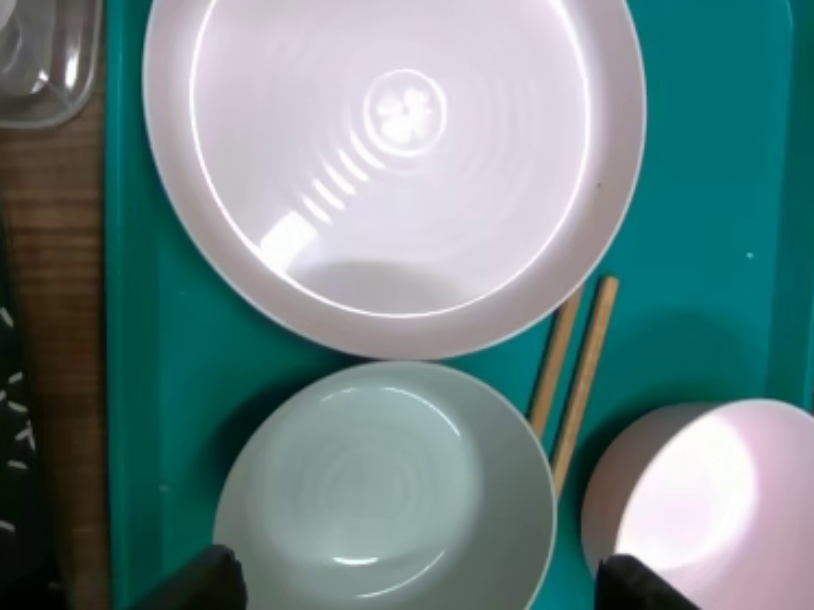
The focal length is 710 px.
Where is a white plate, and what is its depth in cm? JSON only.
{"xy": [399, 99], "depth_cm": 26.7}
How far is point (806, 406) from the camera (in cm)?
33.1
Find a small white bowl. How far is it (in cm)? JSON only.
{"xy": [721, 493], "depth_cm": 33.2}
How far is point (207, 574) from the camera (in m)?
0.08
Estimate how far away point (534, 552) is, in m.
0.26
